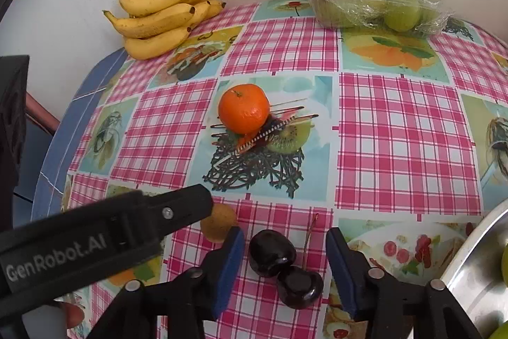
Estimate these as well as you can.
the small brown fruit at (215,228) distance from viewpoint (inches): 5.1
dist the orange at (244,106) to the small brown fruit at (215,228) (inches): 3.4
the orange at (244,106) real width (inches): 1.5
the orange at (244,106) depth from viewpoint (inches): 5.8
